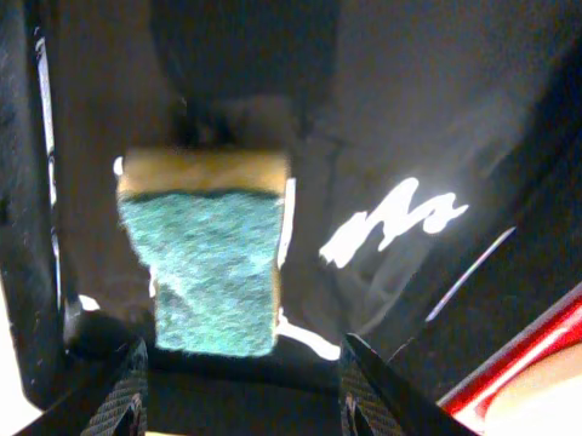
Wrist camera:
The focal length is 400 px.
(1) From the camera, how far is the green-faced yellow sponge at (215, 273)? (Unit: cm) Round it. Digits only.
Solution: 15
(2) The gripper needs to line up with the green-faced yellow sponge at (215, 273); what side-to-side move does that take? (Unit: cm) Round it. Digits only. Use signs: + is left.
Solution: +1
